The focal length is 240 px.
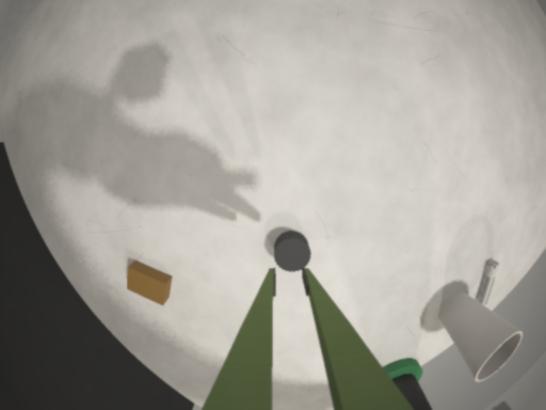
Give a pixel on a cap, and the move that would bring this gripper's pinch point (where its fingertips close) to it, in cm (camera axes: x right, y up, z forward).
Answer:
(291, 251), offset (0.6, 0.3, 5.5)

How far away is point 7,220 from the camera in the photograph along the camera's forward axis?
0.287 metres

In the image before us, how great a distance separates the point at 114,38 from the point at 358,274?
1.217 ft

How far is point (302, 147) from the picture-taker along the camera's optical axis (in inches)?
7.90

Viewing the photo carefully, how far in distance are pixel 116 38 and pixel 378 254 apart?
0.366 m

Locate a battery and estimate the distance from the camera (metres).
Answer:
[487, 282], 0.216 metres

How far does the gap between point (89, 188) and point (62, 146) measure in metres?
0.071

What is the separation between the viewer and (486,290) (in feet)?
0.713

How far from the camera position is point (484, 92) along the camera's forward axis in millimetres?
178

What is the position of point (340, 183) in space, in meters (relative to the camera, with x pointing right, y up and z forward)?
(0.061, 0.020, 0.207)

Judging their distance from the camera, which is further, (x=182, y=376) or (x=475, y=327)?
(x=182, y=376)

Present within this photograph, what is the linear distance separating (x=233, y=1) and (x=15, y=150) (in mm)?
377

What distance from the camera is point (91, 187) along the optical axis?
21.2 centimetres

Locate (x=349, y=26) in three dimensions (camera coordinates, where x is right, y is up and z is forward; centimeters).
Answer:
(7.3, 17.0, 17.3)

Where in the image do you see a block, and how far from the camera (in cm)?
(148, 282), 21.5 cm

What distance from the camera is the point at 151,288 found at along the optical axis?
0.710 feet

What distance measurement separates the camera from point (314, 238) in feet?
0.718

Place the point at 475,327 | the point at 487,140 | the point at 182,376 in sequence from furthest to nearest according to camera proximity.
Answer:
the point at 182,376, the point at 487,140, the point at 475,327

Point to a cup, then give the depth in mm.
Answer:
(479,334), 157 mm

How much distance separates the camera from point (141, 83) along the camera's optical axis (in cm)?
18.8

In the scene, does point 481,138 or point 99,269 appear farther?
point 99,269
